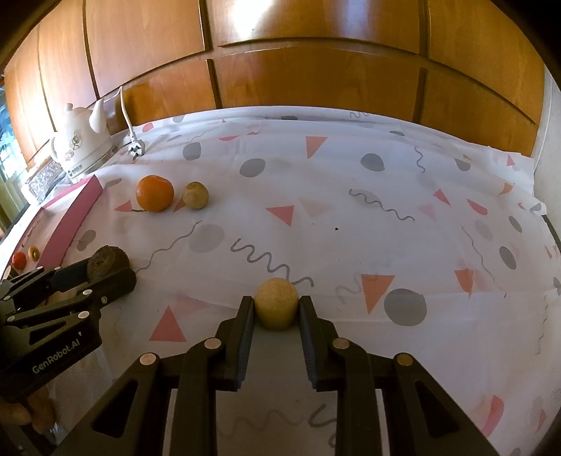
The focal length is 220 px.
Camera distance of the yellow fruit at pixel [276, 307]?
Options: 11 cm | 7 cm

11 cm

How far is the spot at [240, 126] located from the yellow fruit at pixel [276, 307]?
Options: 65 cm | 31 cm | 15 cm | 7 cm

31 cm

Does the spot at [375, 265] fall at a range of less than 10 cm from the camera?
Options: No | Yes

No

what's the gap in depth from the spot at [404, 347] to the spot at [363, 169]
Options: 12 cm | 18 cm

12 cm

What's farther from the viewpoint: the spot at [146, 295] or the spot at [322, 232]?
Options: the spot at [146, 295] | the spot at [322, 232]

the spot at [322, 232]

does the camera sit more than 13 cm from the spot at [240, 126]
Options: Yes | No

Yes

